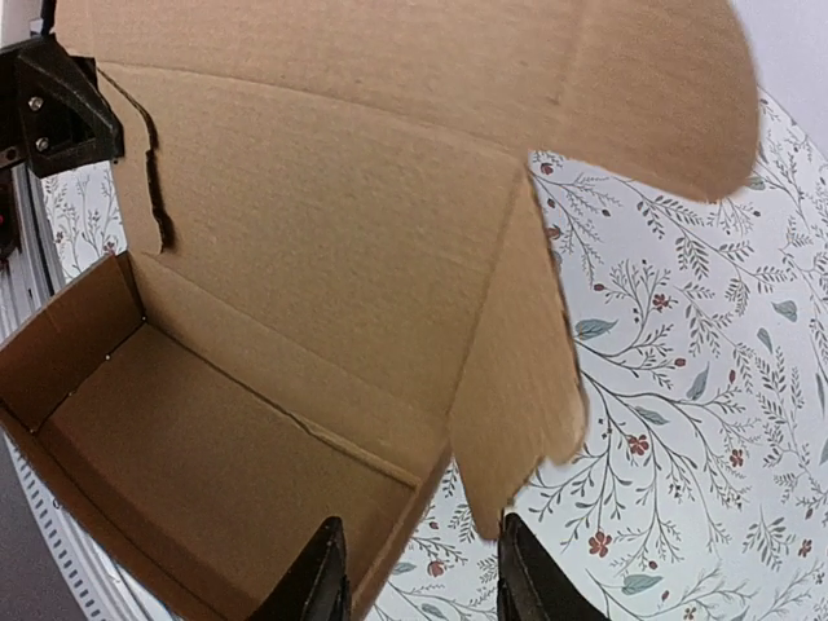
how much further forward from the fingertips to the cardboard at (329, 313)
60 millimeters.
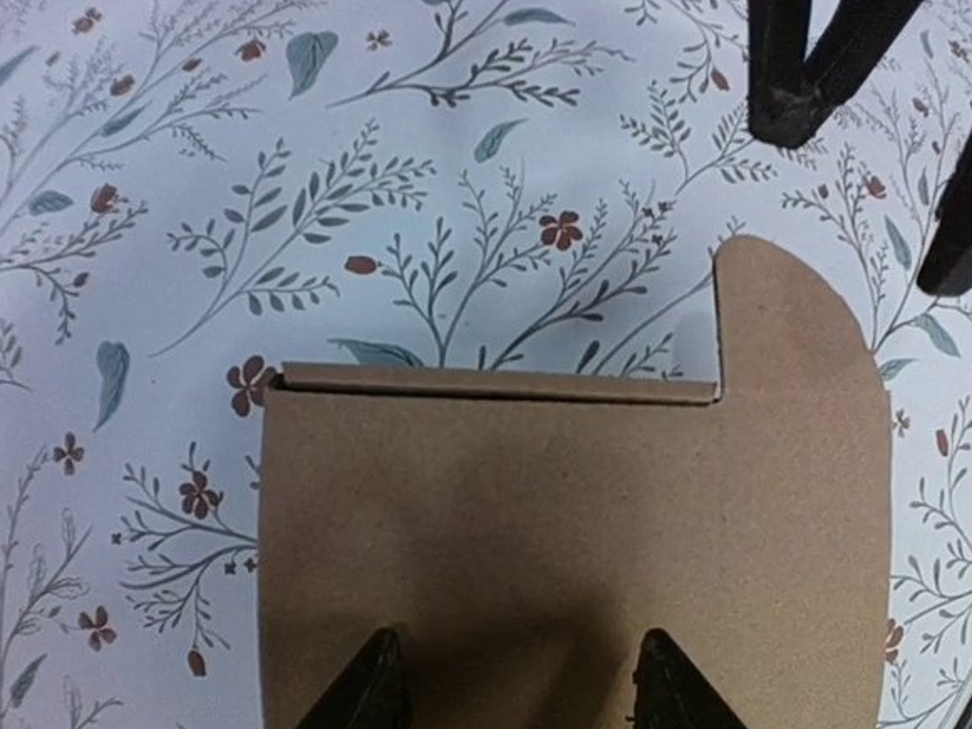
how much further forward from the fingertips to the cardboard at (527, 520)
20 millimeters.
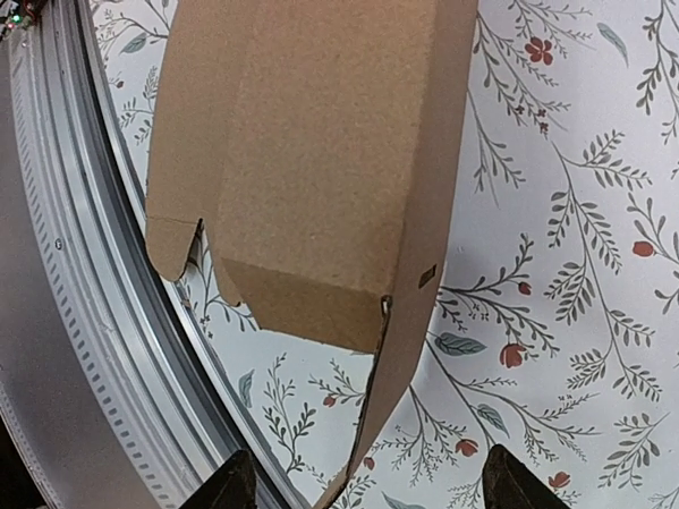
how much further forward from the fingertips to the box at (333, 129)
28 millimeters.
